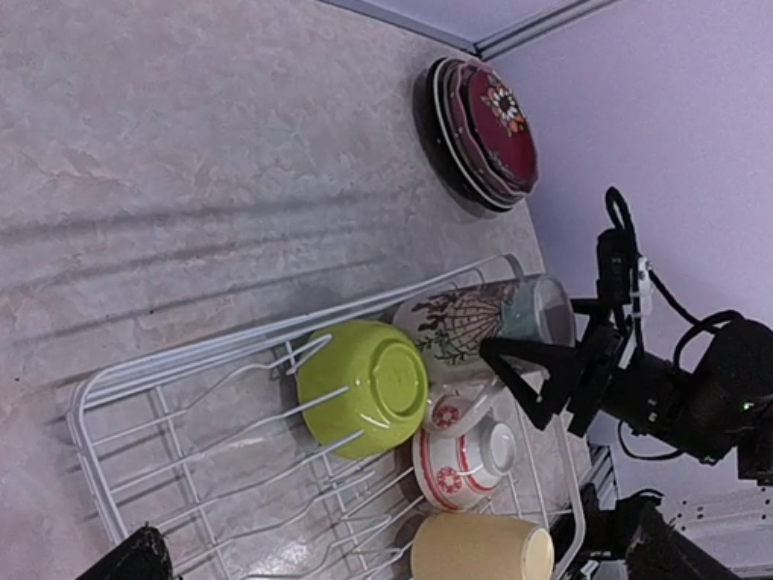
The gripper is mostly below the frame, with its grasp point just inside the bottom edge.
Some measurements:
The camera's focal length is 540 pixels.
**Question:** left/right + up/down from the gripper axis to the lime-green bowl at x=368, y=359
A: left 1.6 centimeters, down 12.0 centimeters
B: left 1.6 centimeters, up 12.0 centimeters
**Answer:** A: left 1.6 centimeters, down 12.0 centimeters

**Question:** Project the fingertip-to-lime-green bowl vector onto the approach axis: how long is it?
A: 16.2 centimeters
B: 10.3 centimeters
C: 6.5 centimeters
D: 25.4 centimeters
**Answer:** D: 25.4 centimeters

